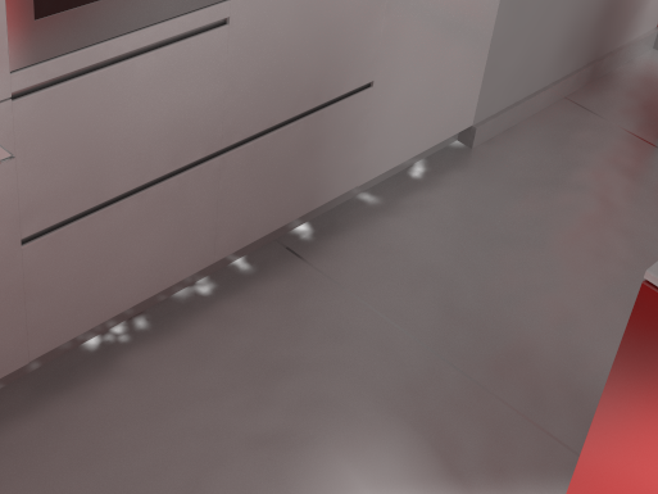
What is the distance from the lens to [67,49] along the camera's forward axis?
8.00ft

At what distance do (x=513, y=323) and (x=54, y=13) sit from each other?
1620 millimetres

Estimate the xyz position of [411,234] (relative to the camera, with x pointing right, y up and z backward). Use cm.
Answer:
(26, 4, -360)

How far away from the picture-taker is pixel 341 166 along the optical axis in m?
3.47

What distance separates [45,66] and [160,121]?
0.40 metres

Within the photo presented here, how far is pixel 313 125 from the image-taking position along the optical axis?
325 centimetres

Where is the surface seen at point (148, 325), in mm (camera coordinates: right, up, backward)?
(-490, -212, -3158)

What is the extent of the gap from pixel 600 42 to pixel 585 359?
5.50 ft

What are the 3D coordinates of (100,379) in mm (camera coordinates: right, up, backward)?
(-583, -338, -2987)

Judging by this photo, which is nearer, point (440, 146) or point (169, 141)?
point (169, 141)

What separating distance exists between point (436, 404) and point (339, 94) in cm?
93

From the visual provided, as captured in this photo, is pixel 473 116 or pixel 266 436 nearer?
pixel 266 436

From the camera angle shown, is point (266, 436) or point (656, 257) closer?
point (266, 436)

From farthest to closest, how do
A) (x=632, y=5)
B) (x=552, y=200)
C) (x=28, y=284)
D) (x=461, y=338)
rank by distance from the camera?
(x=632, y=5) → (x=552, y=200) → (x=461, y=338) → (x=28, y=284)

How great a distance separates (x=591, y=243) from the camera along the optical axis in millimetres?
3663

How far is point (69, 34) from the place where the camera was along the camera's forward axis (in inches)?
95.3

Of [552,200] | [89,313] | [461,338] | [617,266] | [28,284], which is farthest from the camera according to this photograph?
[552,200]

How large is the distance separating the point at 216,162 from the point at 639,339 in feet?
4.15

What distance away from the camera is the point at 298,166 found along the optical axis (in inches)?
130

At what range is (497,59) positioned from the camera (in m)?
3.85

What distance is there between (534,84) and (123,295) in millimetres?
1875

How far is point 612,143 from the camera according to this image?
4156 mm

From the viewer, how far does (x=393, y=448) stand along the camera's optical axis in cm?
290
